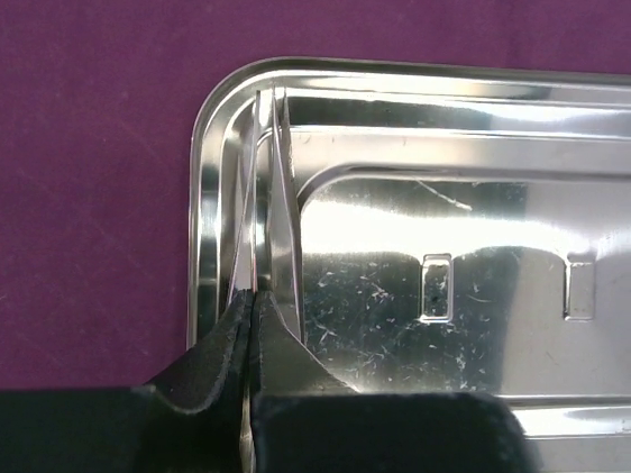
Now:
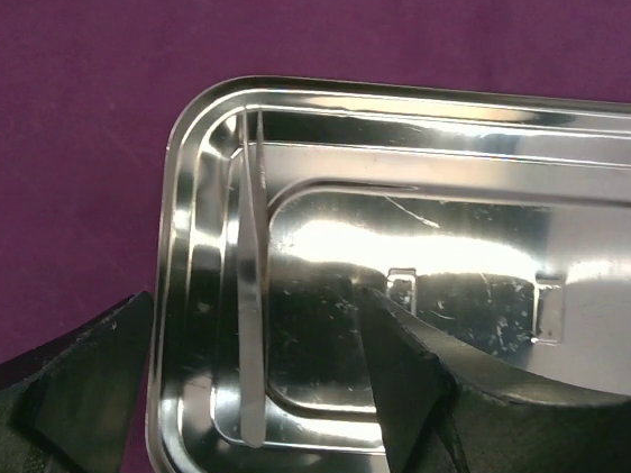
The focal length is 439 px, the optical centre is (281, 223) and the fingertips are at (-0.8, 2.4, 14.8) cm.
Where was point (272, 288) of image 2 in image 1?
[306, 281]
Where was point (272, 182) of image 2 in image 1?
[300, 170]
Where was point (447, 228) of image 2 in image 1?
[480, 210]
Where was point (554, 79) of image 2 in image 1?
[578, 53]
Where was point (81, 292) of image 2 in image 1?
[103, 297]
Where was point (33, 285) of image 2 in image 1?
[49, 293]
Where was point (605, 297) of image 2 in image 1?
out of view
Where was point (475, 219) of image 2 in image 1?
[507, 200]
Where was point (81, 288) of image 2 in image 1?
[102, 292]
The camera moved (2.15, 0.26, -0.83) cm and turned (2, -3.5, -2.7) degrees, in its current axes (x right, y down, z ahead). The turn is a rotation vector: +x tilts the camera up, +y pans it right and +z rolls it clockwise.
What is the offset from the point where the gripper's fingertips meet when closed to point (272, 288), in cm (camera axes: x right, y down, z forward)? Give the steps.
Same point in image 1: (306, 281)
Lens distortion: small
Corrected for the turn = (306, 281) rotated by (-2, 3.5, 2.7) degrees = (330, 299)
Parallax in x = 330 - 272 = 58 px
Pixels from centre = 330 - 281 = 49 px
Depth = (focal length * move right - pixels from centre * move ahead) / parallax = (439 * 2.15 - 49 * (-0.83)) / 58 = (943.85 - (-40.67)) / 58 = 984.52 / 58 = 17.0 cm
Right of the camera = (x - centre x) * depth / focal length = (272 - 281) * 17.0 / 439 = -0.3 cm
Down from the camera = (y - centre y) * depth / focal length = (288 - 223) * 17.0 / 439 = 2.5 cm
From the fingertips = (right, down, depth) - fingertips = (-0.3, 2.5, 17.0) - (-0.8, 2.4, 14.8) = (0.5, 0.1, 2.2) cm
Is that point where the fingertips would close? maybe
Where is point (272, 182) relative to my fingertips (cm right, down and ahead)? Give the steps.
Same point in image 1: (300, 170)
Lens distortion: small
Corrected for the turn = (300, 170) rotated by (-2, 3.5, 2.7) degrees = (329, 187)
Parallax in x = 329 - 272 = 57 px
Pixels from centre = 329 - 281 = 48 px
Depth = (focal length * move right - pixels from centre * move ahead) / parallax = (439 * 2.15 - 48 * (-0.83)) / 57 = (943.85 - (-39.84)) / 57 = 983.69 / 57 = 17.3 cm
Right of the camera = (x - centre x) * depth / focal length = (272 - 281) * 17.3 / 439 = -0.4 cm
Down from the camera = (y - centre y) * depth / focal length = (182 - 223) * 17.3 / 439 = -1.6 cm
From the fingertips = (right, down, depth) - fingertips = (-0.4, -1.6, 17.3) - (-0.8, 2.4, 14.8) = (0.4, -4.0, 2.5) cm
Is that point where the fingertips would close? no
